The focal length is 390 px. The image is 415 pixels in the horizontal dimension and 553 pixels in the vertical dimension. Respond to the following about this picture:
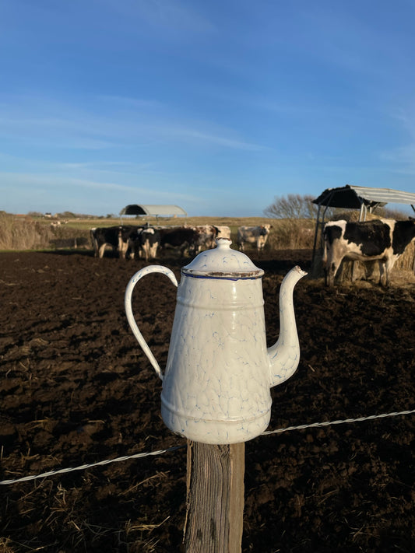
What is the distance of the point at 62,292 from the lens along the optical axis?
7.65m

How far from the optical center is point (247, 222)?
137ft

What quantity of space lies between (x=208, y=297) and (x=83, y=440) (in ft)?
6.62

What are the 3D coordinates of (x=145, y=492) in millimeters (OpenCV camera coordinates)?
(-345, 1197, 2141)

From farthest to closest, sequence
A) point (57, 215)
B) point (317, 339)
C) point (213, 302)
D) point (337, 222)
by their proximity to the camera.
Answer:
point (57, 215)
point (337, 222)
point (317, 339)
point (213, 302)

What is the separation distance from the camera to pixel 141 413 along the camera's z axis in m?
3.02

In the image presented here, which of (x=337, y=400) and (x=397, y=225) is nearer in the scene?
(x=337, y=400)

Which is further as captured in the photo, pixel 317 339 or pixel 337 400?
pixel 317 339

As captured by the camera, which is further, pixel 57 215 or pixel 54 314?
pixel 57 215

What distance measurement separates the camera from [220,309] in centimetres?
116

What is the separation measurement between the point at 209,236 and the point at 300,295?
32.3ft

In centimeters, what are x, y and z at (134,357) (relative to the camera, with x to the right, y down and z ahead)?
(-80, 88, 422)

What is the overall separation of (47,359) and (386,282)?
21.5 ft

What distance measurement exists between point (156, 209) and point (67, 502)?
19.3m

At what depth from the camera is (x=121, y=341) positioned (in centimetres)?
467

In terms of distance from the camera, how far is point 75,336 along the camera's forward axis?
4.90 meters

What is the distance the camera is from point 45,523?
1924mm

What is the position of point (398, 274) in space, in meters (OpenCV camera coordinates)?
(4.35, -0.05, 8.82)

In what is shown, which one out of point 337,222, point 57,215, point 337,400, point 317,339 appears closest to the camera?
point 337,400

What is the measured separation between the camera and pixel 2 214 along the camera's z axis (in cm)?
2183

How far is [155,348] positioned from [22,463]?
2.17m

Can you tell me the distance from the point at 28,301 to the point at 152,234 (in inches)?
325

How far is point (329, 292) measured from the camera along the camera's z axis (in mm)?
7324
